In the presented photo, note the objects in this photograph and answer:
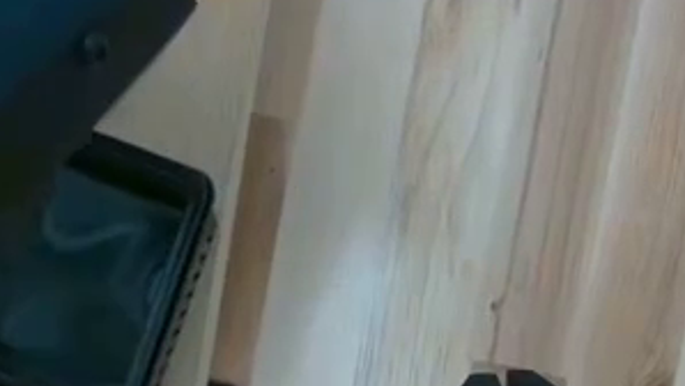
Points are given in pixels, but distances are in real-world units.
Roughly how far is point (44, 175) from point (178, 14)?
0.116ft

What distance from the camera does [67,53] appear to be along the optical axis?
10.7 cm

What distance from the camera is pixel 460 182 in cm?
31.2

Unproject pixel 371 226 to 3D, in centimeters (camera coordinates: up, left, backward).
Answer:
(-1.5, -1.3, -31.7)

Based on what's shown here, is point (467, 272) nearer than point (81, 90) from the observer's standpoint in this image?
No

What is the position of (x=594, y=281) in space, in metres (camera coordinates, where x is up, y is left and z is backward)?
(-0.037, -0.105, -0.298)

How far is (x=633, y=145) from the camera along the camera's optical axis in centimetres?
30.1

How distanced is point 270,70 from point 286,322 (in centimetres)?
10.8

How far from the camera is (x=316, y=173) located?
1.060 feet

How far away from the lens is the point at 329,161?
12.70 inches

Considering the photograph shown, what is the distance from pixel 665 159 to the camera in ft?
0.976

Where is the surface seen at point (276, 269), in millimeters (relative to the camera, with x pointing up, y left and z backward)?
(-34, 27, -323)

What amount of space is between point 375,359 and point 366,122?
3.95 inches

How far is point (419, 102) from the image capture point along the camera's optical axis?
318 millimetres

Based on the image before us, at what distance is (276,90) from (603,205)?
0.480 ft

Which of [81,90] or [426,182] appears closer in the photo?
[81,90]

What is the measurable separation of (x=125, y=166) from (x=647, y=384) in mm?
226

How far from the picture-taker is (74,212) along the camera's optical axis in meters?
0.309

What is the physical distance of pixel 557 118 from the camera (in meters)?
0.307

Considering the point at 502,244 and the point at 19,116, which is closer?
the point at 19,116

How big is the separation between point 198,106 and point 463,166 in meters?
0.108
